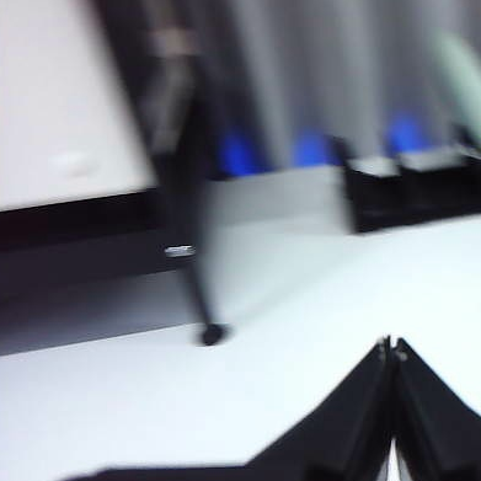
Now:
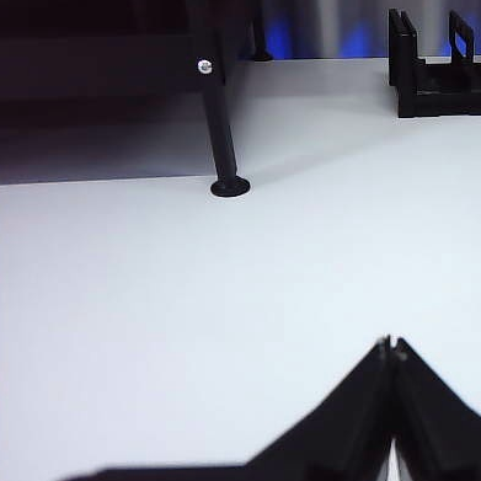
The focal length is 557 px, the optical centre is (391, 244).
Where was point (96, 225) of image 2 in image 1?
[102, 390]
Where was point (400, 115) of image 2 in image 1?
[354, 229]
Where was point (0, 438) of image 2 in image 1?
out of view
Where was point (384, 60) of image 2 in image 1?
[334, 170]
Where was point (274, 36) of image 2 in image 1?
[234, 155]
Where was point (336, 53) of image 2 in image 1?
[291, 161]
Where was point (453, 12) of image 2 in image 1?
[389, 134]
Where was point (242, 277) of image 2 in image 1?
[232, 428]
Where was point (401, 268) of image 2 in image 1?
hidden
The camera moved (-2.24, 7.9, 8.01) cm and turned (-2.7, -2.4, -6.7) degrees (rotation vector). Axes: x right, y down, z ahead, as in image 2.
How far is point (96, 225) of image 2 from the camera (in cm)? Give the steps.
In image 1: (102, 390)
Lens distortion: small
Without the rotation = (102, 390) rotated by (2.7, 2.4, 6.7) degrees = (121, 327)
Parallax in y = 327 − 225 = 102 px
Pixels from centre = 327 − 244 = 83 px
Depth = (focal length × move down − pixels from centre × move ahead) / parallax = (557 × 7.9 − 83 × 8.01) / 102 = (4400.3 − 664.83) / 102 = 3735.47 / 102 = 36.6 cm
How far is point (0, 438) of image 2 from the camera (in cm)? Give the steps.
In image 1: out of view, so can't triangulate
Depth ≈ 23.3 cm
